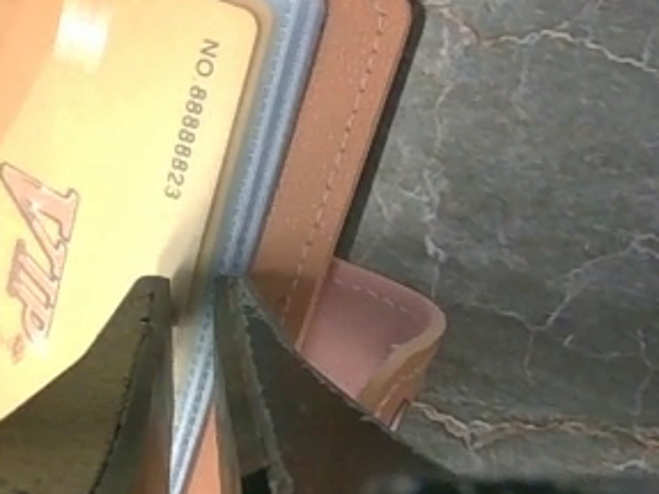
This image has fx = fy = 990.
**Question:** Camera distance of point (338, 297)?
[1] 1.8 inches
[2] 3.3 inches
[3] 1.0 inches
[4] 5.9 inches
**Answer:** 4

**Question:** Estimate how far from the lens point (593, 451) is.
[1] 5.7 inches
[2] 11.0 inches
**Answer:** 1

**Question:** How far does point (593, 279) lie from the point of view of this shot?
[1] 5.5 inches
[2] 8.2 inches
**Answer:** 1

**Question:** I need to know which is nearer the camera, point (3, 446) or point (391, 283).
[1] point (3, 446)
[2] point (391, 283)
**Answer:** 1

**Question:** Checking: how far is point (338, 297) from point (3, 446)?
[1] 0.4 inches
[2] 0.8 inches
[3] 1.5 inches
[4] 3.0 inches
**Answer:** 4

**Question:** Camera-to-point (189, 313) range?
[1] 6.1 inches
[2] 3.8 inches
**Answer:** 1

